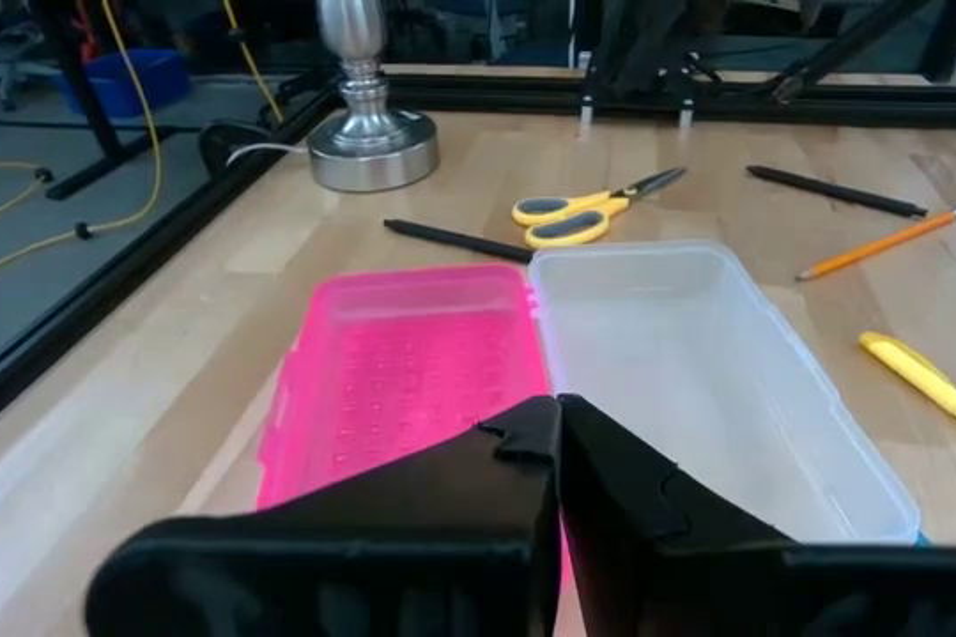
How much further along its pointing direction must the tool tip go to reach the level of the yellow pen seen at (886, 347)? 0.216 m
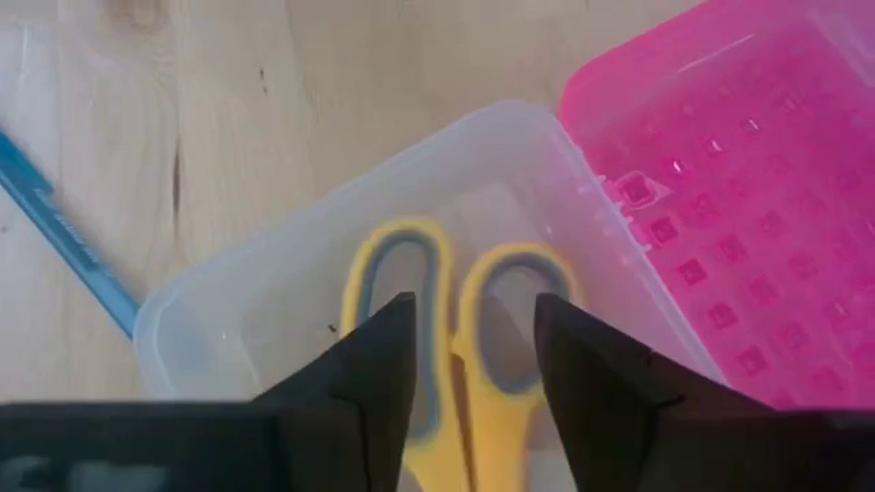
How much further along its pointing direction must the tool tip go to reach the level of the scissors seen at (502, 403)? 0.011 m
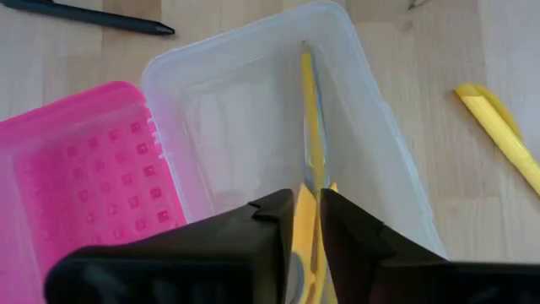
How much further along its pointing direction must the tool tip go to reach the level of the yellow pen seen at (490, 112)? 0.084 m
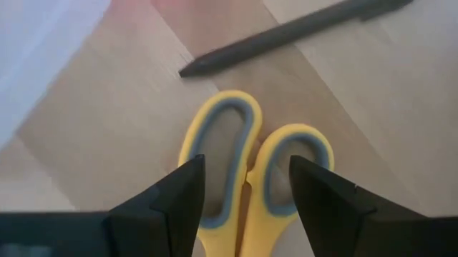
How much further along its pointing direction must the tool tip go to reach the level of the black pen seen at (252, 46)? 0.033 m
